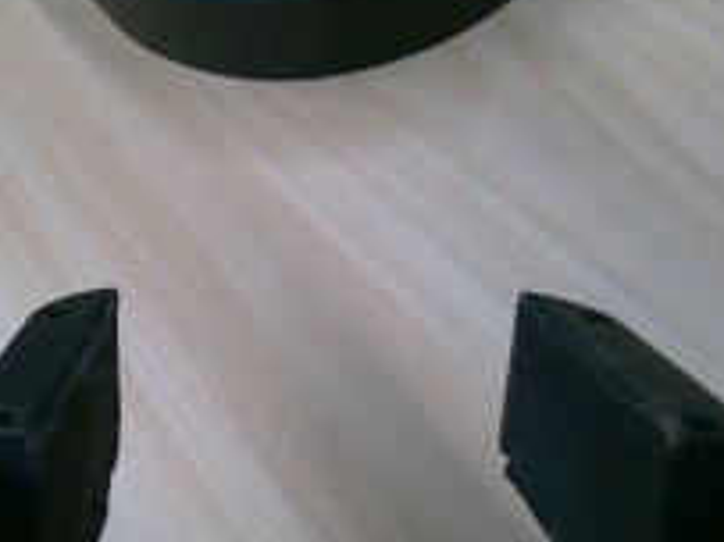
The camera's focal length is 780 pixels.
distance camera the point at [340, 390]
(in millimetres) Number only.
165
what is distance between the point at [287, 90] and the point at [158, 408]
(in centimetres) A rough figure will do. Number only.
9
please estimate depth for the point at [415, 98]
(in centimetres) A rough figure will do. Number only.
19
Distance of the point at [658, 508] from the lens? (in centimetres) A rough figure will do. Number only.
7
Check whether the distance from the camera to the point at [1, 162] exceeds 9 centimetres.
yes
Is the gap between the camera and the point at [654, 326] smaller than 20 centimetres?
yes
